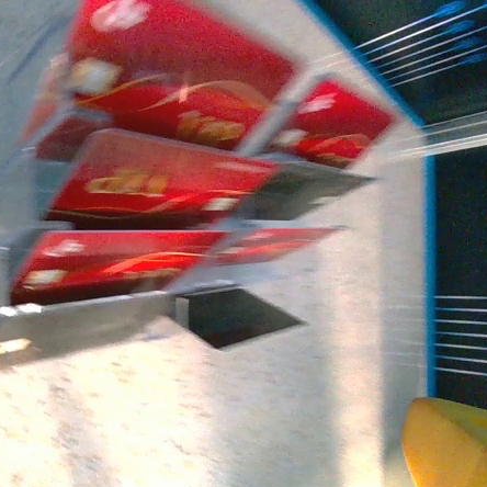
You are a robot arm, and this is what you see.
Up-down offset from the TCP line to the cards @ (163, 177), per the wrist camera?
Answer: 3.3 cm up.
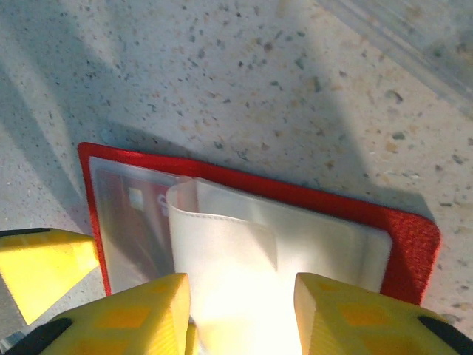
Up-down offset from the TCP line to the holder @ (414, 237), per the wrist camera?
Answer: 2.2 cm up.
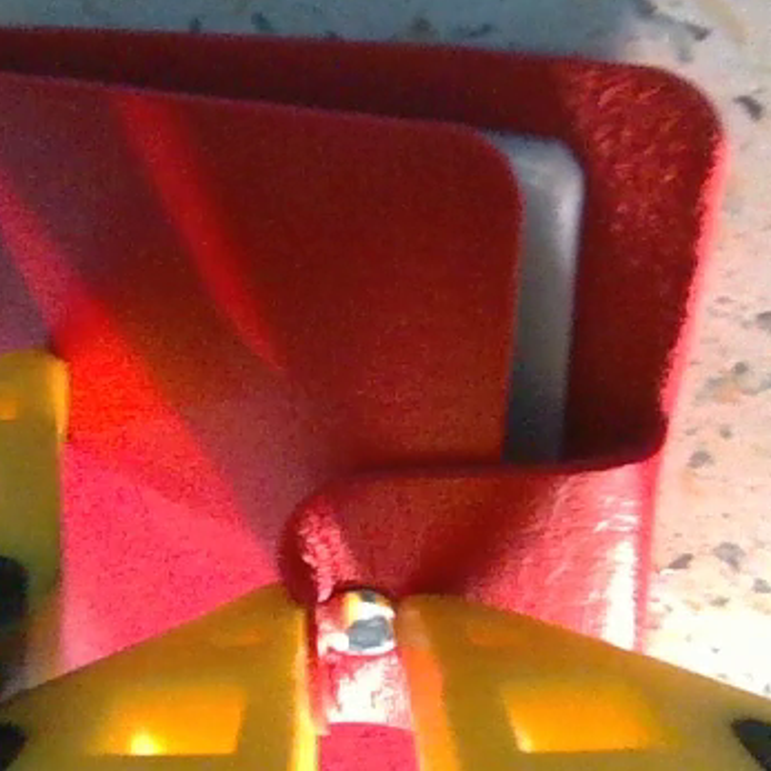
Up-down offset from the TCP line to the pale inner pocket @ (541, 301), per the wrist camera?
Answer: 4.1 cm up.
